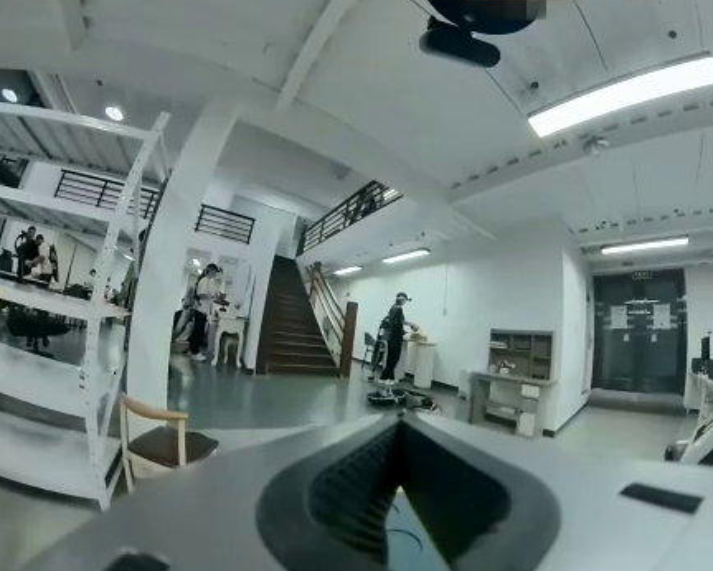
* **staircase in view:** Y.
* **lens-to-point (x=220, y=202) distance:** 5.7m.
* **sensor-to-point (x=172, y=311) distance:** 1.4m.
